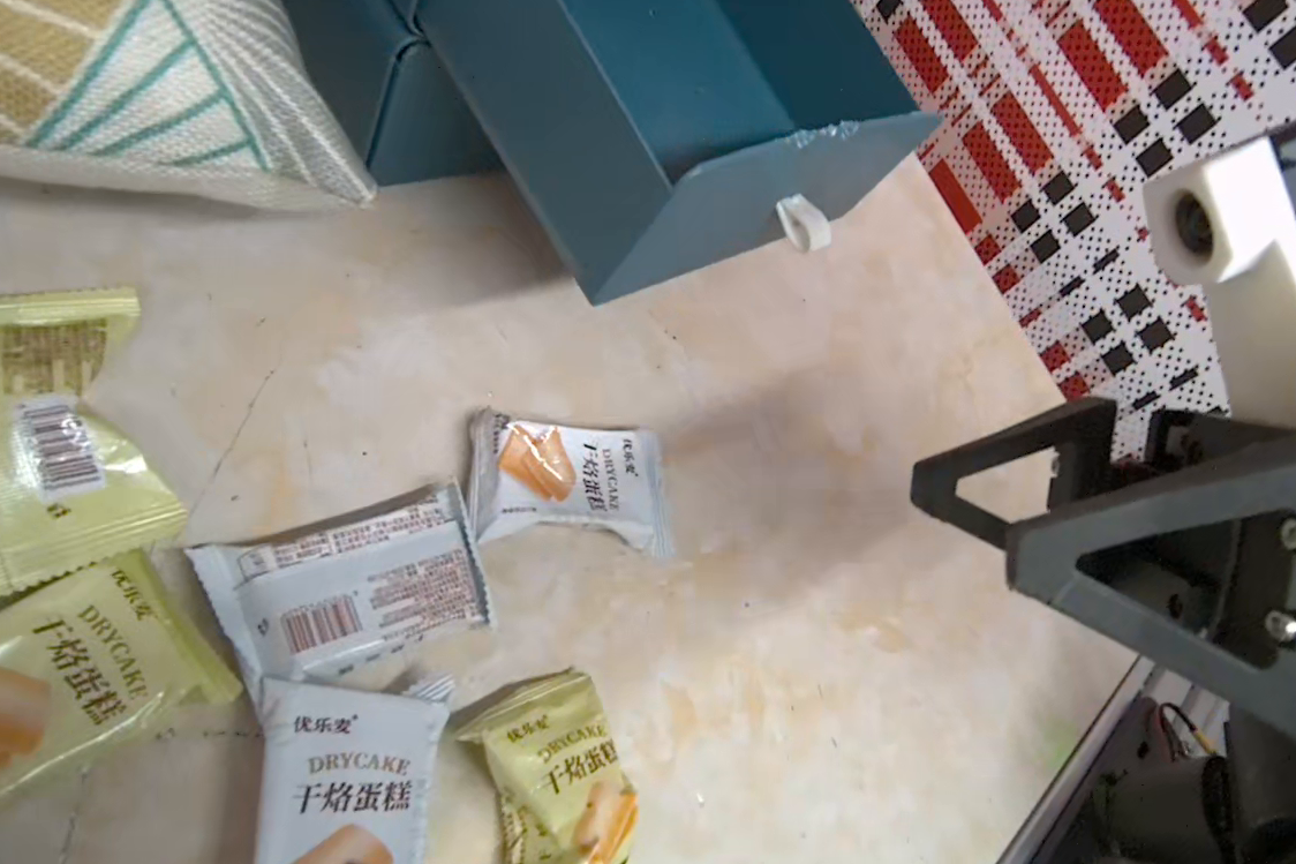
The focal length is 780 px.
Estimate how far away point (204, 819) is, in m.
0.21
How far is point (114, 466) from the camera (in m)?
0.21
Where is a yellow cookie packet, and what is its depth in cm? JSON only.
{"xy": [541, 730], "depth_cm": 25.3}
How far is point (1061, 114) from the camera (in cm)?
63.8
